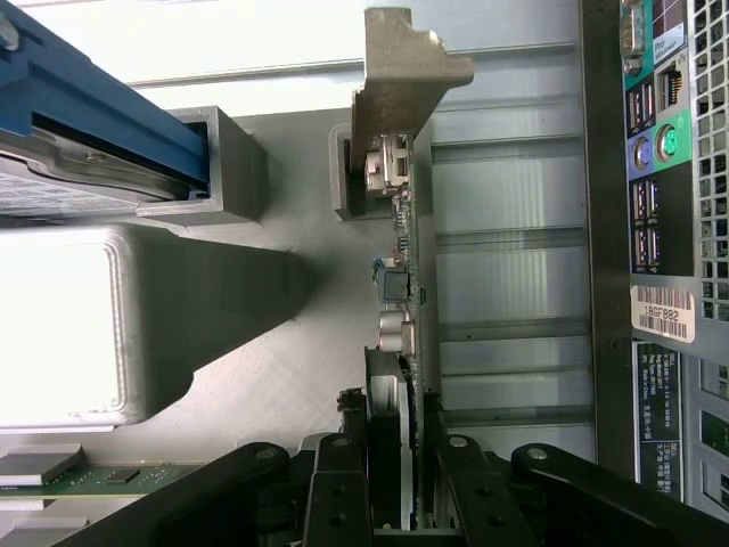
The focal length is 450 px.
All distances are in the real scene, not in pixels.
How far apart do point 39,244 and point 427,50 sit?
0.223ft

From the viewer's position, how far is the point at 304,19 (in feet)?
0.660

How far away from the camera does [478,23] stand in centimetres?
19.4

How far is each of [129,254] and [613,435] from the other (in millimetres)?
195

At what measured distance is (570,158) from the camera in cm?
19.3

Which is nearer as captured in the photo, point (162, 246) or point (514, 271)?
point (162, 246)

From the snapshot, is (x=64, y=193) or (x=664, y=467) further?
(x=664, y=467)

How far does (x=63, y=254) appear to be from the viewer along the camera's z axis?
6.0cm

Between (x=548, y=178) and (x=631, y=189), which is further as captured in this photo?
(x=548, y=178)

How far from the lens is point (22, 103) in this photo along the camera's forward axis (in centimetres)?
8.3

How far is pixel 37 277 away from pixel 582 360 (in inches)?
7.87

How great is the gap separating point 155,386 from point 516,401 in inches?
6.81

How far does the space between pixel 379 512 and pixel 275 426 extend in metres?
0.094

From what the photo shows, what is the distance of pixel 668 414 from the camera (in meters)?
0.180

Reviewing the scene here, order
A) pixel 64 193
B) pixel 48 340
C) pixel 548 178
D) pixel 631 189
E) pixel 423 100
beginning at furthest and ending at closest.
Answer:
pixel 548 178, pixel 631 189, pixel 64 193, pixel 423 100, pixel 48 340

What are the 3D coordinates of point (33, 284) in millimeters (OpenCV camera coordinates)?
(-45, 1, 61)

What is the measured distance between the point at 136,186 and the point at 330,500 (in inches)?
4.35

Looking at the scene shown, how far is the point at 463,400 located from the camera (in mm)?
203

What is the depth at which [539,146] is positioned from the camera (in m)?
0.195

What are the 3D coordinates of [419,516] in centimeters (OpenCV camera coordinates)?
(1.5, 6.4, 12.1)

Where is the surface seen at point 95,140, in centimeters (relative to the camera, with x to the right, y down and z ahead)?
(-6.4, -3.3, 10.6)

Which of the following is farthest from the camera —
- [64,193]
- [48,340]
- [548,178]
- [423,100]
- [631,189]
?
[548,178]

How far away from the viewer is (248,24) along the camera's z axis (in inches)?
8.01
